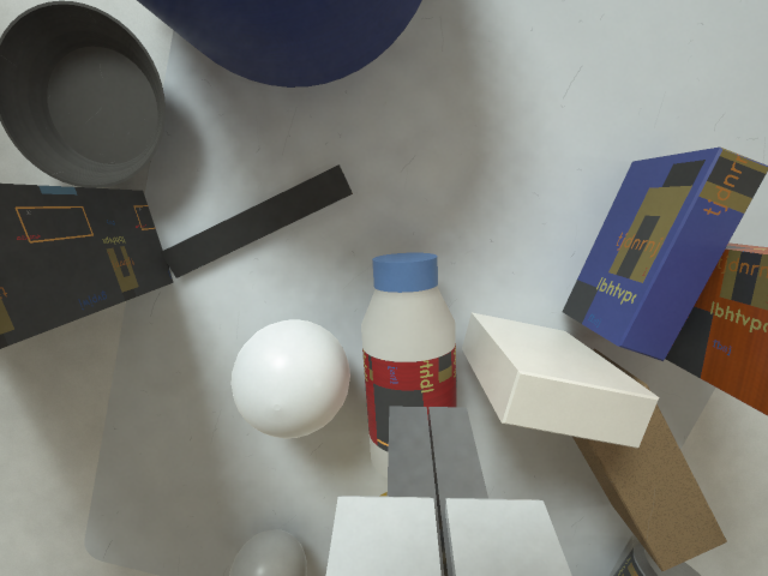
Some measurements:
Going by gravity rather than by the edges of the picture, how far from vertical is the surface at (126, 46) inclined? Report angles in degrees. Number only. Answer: 38
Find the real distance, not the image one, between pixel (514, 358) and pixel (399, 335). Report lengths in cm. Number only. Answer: 4.7
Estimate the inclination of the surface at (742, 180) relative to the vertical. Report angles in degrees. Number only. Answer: 90
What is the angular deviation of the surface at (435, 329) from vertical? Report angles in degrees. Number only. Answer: 51
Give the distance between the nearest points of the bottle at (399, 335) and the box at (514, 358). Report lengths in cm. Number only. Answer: 0.8
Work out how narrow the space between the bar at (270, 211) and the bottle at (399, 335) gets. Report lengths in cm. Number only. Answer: 3.4
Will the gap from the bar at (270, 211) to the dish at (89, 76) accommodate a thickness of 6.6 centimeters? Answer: No.
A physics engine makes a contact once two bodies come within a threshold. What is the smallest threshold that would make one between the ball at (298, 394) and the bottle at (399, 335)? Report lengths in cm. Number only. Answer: 0.7
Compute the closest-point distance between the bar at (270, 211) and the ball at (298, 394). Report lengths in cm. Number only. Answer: 4.3
